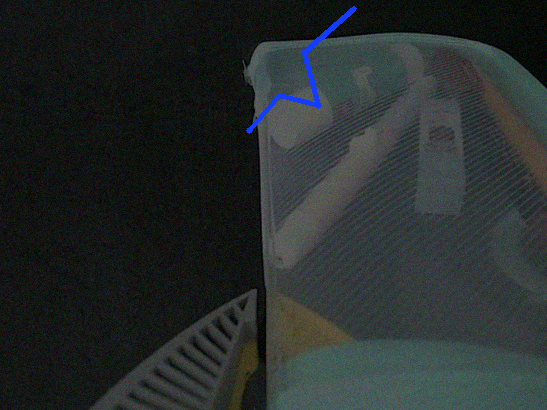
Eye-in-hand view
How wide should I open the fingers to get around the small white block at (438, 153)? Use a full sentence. Measured across, the small white block at (438, 153) comes to 2.0 cm.
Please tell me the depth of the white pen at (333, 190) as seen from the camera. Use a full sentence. The distance between the lens and the white pen at (333, 190) is 22.1 cm.
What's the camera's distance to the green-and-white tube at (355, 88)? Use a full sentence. The green-and-white tube at (355, 88) sits 24.3 cm from the camera.
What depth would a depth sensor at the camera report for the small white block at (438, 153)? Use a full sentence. The small white block at (438, 153) is at a depth of 23.0 cm.
